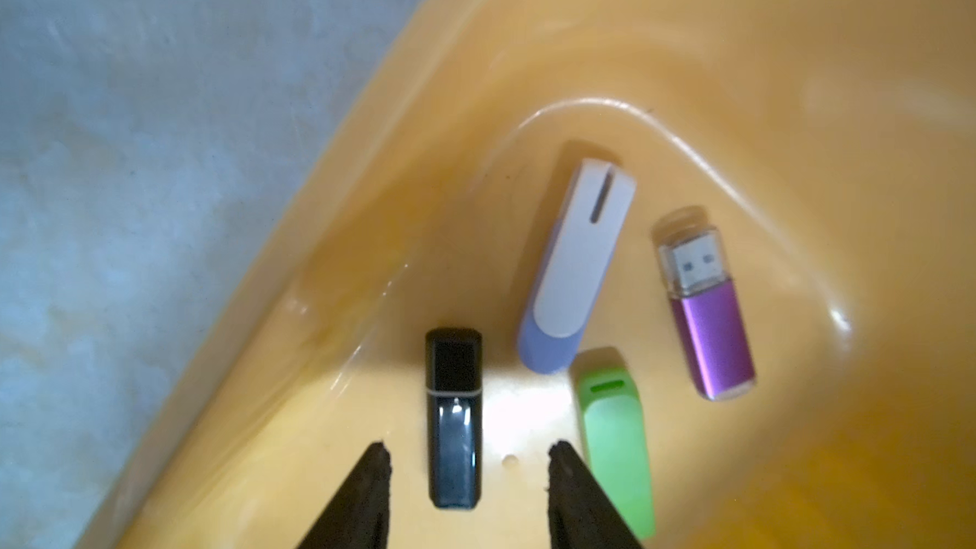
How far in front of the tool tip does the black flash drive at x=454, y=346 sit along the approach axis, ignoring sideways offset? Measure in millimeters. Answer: The black flash drive at x=454, y=346: 23 mm.
